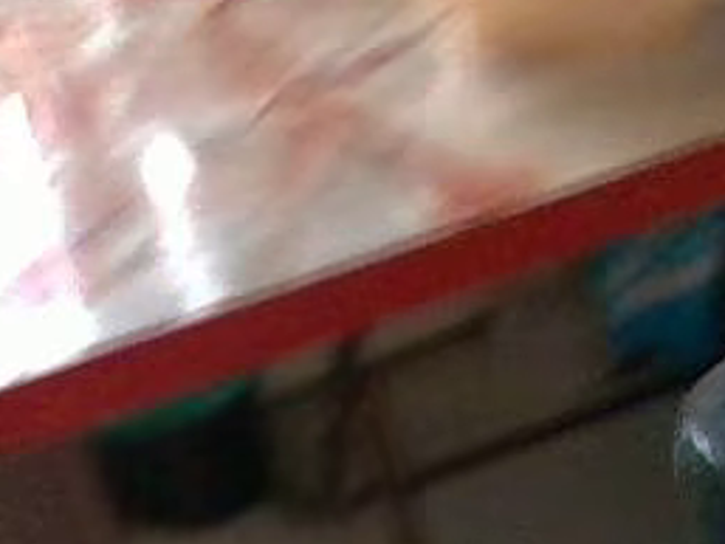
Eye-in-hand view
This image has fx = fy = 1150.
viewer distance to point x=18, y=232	337 mm
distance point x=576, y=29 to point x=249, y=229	134 mm
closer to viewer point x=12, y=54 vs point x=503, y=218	point x=503, y=218
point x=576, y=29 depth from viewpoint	378 mm
